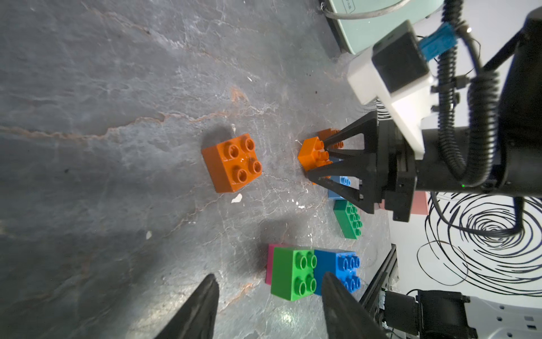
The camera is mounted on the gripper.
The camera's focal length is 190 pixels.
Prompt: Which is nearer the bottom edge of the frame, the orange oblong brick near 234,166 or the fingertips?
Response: the fingertips

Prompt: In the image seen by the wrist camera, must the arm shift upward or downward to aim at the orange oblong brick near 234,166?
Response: up

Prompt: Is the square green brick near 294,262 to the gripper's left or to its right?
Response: right

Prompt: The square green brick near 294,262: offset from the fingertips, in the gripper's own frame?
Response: right: 19 mm, down: 29 mm, forward: 33 mm

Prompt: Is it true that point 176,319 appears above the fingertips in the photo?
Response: no

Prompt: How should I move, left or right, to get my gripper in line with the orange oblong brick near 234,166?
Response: left

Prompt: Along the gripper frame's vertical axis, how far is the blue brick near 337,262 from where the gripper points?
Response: down: 39 mm

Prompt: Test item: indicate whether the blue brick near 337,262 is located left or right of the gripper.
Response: right

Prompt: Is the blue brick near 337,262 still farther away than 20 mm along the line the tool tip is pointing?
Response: yes

